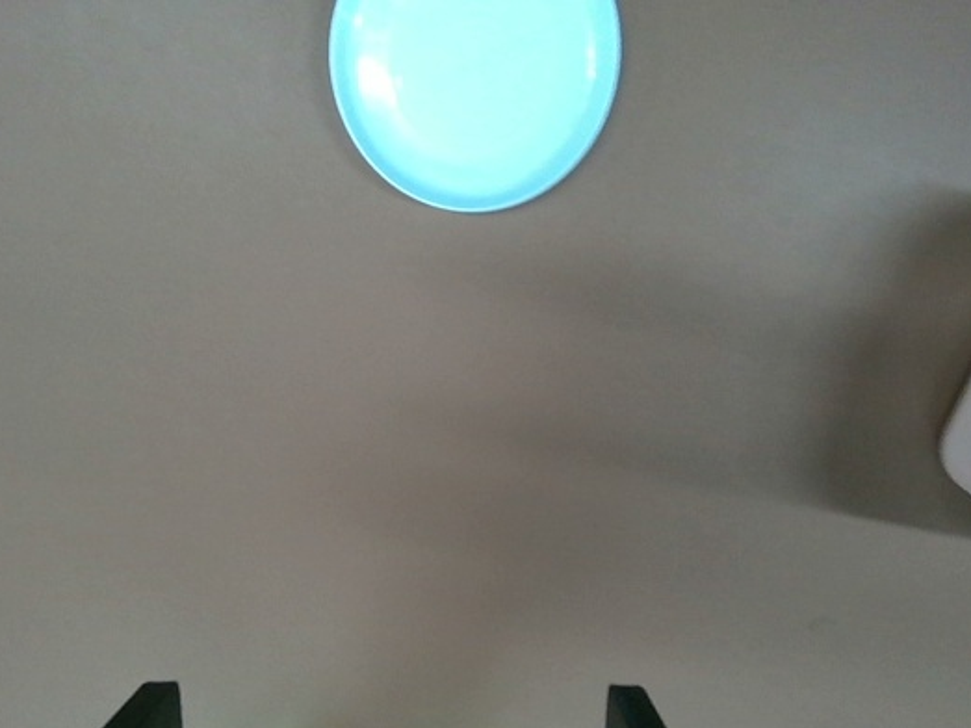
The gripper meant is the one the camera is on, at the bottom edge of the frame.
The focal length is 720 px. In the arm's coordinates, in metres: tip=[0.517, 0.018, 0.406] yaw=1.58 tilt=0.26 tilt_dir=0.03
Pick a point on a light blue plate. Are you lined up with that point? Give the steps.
Light blue plate: at (472, 101)
Going straight down, the gripper lands at: (419, 349)
Gap right in the picture ≈ 0.041 m
Gap up in the picture ≈ 0.171 m
Picture right, in the arm's axes = (cos(yaw), sin(yaw)) = (cos(1.58), sin(1.58)) = (-0.009, 1.000)
Picture up, in the arm's axes = (-sin(yaw), cos(yaw)) = (-1.000, -0.009)
Move = gap right * picture right + gap up * picture up = 0.041 * (-0.009, 1.000) + 0.171 * (-1.000, -0.009) = (-0.171, 0.039) m
New position = tip + move = (0.517, 0.018) + (-0.171, 0.039) = (0.346, 0.057) m
Length of the move = sqrt((-0.171)^2 + 0.039^2) = 0.175 m
Lined up (within 0.02 m)? 0.175 >= 0.02, so no
